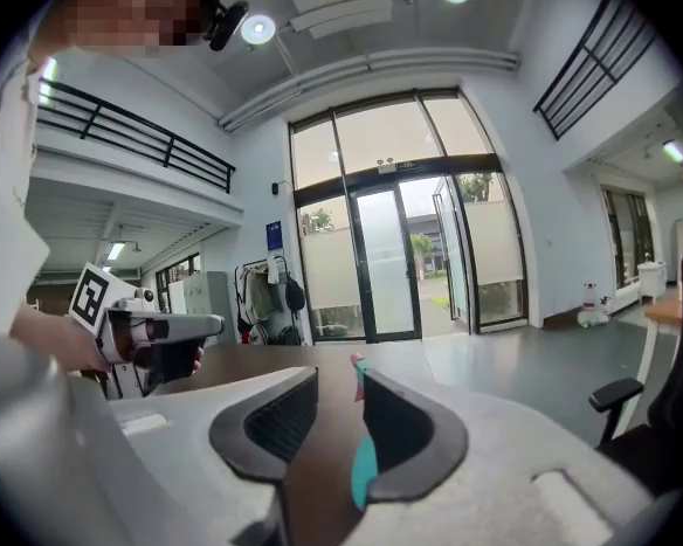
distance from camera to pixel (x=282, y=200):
8.8 ft.
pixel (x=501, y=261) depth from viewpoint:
6.8 ft.
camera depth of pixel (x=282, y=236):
8.7 ft.
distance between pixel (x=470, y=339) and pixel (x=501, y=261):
4.0 ft.
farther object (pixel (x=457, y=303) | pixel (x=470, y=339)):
Pixel (x=457, y=303).
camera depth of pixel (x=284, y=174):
8.8 ft.
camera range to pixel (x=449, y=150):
7.5 ft.
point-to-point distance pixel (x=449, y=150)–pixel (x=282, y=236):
9.9 ft.
